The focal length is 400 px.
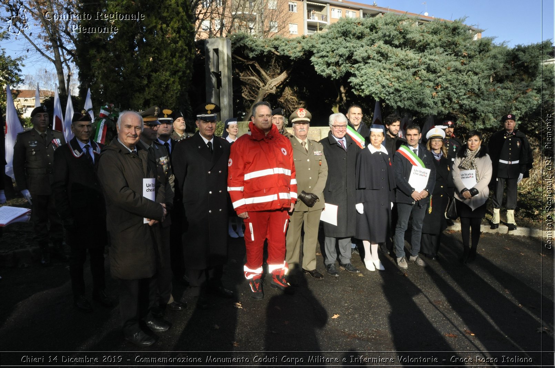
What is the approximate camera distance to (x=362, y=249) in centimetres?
703

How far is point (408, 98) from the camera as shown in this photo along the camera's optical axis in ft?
37.1

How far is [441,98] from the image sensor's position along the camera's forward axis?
11.0m

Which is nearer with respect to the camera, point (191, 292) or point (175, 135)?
point (191, 292)

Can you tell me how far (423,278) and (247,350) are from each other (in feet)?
9.95

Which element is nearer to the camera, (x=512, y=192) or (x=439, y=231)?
(x=439, y=231)

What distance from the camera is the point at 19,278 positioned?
5.66 metres

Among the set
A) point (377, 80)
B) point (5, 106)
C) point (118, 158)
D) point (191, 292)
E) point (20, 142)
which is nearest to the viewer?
point (118, 158)

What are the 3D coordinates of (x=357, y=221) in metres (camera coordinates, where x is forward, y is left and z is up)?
(5.95, -1.19, -0.56)

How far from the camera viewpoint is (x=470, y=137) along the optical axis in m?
6.37

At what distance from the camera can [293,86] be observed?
16.7 meters

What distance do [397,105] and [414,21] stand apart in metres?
2.70

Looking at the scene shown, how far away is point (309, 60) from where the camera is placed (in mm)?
14805

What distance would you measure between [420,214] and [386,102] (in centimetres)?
628

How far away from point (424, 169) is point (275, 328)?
3424 millimetres

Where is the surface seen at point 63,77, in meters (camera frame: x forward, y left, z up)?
(19.55, 10.46, 5.22)

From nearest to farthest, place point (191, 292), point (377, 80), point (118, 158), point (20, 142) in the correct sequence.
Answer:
point (118, 158) < point (191, 292) < point (20, 142) < point (377, 80)

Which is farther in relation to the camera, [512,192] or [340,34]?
[340,34]

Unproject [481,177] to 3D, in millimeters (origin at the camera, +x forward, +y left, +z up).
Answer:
(6316, -3216, 109)

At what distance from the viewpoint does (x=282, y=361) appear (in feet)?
11.5

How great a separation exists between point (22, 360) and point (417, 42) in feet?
38.5

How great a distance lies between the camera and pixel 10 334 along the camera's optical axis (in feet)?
13.2

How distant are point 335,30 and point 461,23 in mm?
3604
